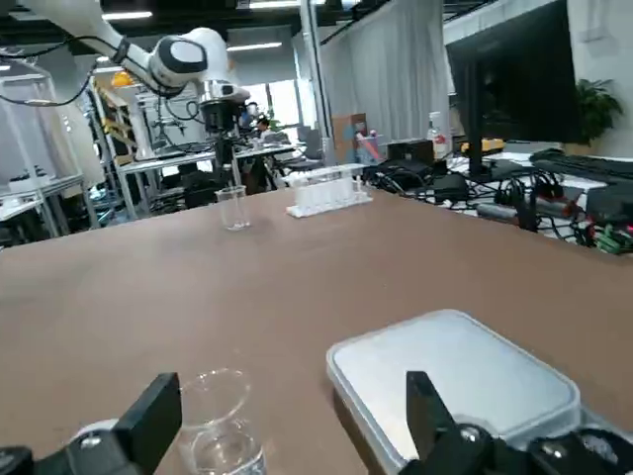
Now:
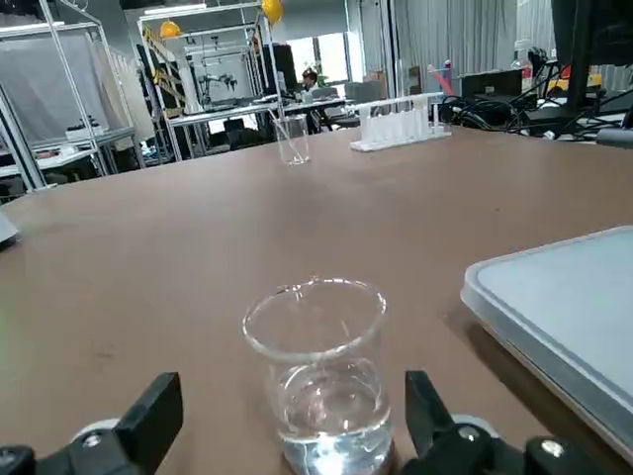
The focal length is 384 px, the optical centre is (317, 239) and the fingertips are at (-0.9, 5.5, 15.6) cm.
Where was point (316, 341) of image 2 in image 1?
[212, 413]
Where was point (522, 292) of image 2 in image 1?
[359, 369]
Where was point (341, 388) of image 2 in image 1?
[234, 441]
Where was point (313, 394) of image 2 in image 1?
[214, 447]
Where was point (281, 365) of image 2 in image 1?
[189, 433]
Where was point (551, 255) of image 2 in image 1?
[389, 336]
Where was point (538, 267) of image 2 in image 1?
[377, 348]
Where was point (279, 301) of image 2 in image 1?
[192, 386]
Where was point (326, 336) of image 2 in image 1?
[219, 409]
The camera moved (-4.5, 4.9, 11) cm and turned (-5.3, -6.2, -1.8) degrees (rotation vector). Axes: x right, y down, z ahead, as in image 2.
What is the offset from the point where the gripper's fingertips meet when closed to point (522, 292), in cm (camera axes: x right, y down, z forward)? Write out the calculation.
Match in image 1: (359, 369)
Lens distortion: small
Corrected for the turn = (359, 369) rotated by (5.3, 6.2, 1.8) degrees = (396, 334)
Parallax in x = 396 - 522 = -126 px
Pixels from centre = 396 - 317 = 79 px
Depth = (focal length · move right - pixels from centre · move ahead) / parallax = (384 · (-4.5) - 79 · 11) / (-126) = (-1728 - 869) / (-126) = -2597 / (-126) = 20.6 cm
Right of the camera = (x - centre x) · depth / focal length = (522 - 317) · 20.6 / 384 = 11.0 cm
Down from the camera = (y - centre y) · depth / focal length = (292 - 239) · 20.6 / 384 = 2.8 cm
From the fingertips = (right, down, depth) - fingertips = (11.0, 2.8, 20.6) - (-0.9, 5.5, 15.6) = (11.9, -2.7, 5.0) cm
Is that point where the fingertips would close? no
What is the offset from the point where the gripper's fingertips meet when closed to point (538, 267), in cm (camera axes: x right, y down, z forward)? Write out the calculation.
Match in image 1: (377, 348)
Lens distortion: small
Corrected for the turn = (377, 348) rotated by (5.3, 6.2, 1.8) degrees = (416, 315)
Parallax in x = 416 - 538 = -122 px
Pixels from centre = 416 - 317 = 99 px
Depth = (focal length · move right - pixels from centre · move ahead) / parallax = (384 · (-4.5) - 99 · 11) / (-122) = (-1728 - 1089) / (-122) = -2817 / (-122) = 23.1 cm
Right of the camera = (x - centre x) · depth / focal length = (538 - 317) · 23.1 / 384 = 13.3 cm
Down from the camera = (y - centre y) · depth / focal length = (267 - 239) · 23.1 / 384 = 1.7 cm
From the fingertips = (right, down, depth) - fingertips = (13.3, 1.7, 23.1) - (-0.9, 5.5, 15.6) = (14.2, -3.8, 7.5) cm
Is that point where the fingertips would close? no
